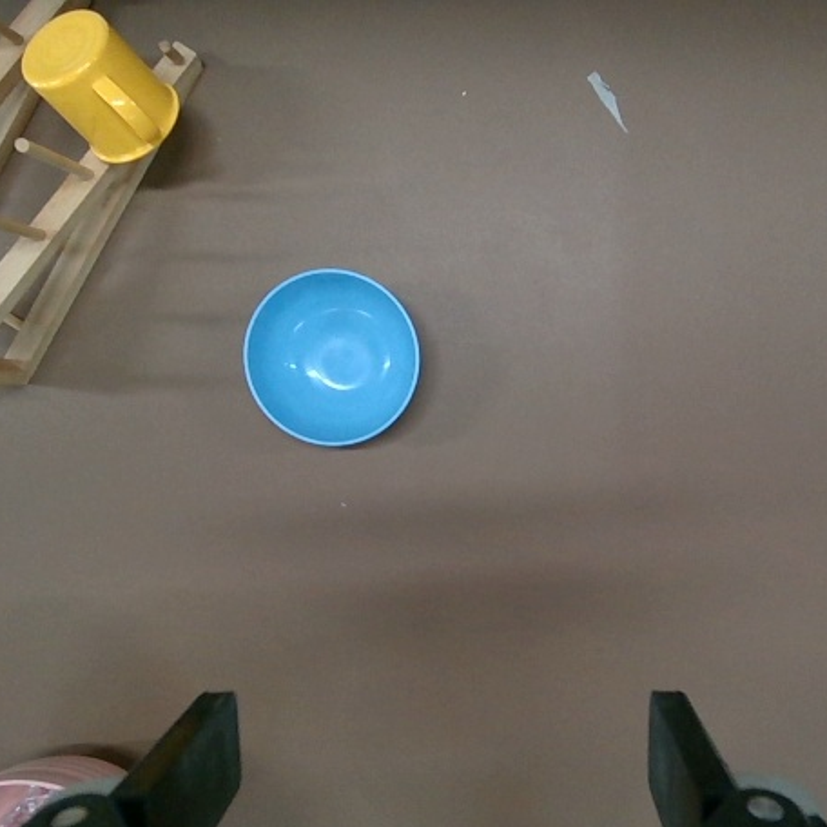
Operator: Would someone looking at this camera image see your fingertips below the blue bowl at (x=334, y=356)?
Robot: Yes.
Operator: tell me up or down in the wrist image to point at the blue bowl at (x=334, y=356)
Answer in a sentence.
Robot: It's up.
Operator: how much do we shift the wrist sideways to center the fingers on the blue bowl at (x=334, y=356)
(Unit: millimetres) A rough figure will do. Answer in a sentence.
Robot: That's 118 mm left.
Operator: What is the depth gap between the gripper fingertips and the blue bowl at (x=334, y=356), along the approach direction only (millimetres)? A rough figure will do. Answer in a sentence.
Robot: I'd say 419 mm.
